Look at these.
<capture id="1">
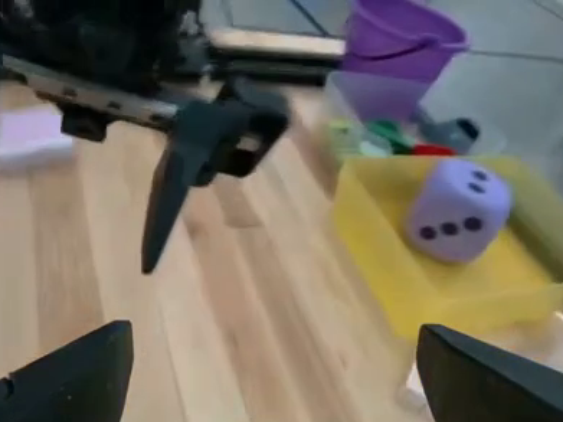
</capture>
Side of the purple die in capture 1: right.
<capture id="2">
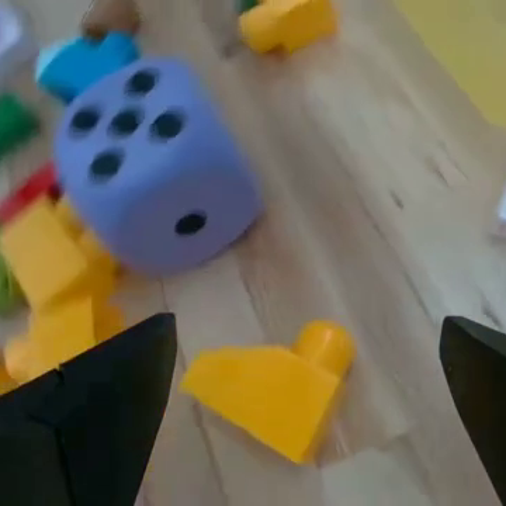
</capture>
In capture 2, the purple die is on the left.
